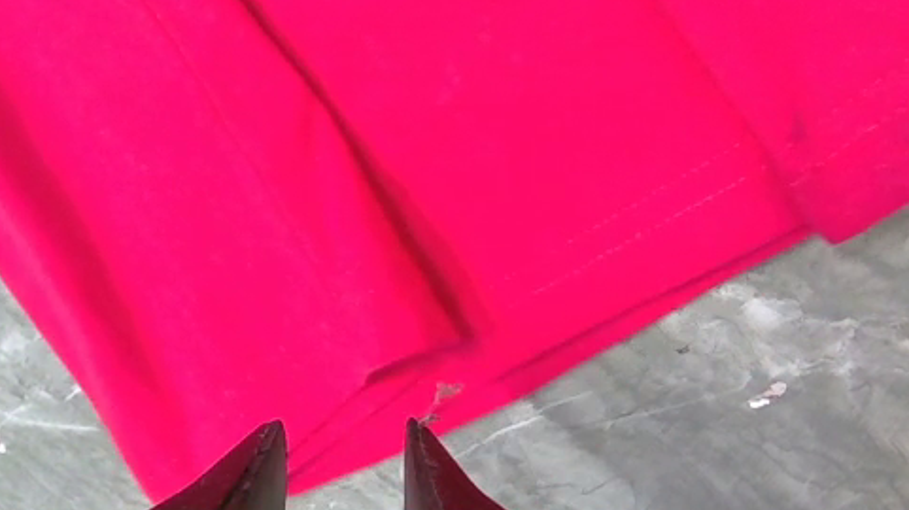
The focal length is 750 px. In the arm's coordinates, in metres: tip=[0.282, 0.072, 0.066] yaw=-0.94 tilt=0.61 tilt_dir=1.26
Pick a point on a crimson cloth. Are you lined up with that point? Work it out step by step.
Crimson cloth: pixel (339, 169)
Spot straight below the gripper: (419, 355)
Error right in the image ≈ -0.023 m
Error up in the image ≈ 0.045 m
Image right, in the arm's axes = (cos(yaw), sin(yaw)) = (cos(-0.94), sin(-0.94)) = (0.590, -0.808)
Image up, in the arm's axes = (-sin(yaw), cos(yaw)) = (0.808, 0.590)
Move = error right × image right + error up × image up = -0.023 × (0.590, -0.808) + 0.045 × (0.808, 0.590) = (0.023, 0.045) m
Goal = tip + move = (0.282, 0.072) + (0.023, 0.045) = (0.305, 0.117) m
Length of the move = √(0.023² + 0.045²) = 0.051 m
Lined up (within 0.02 m)? 0.051 ≥ 0.02, so no
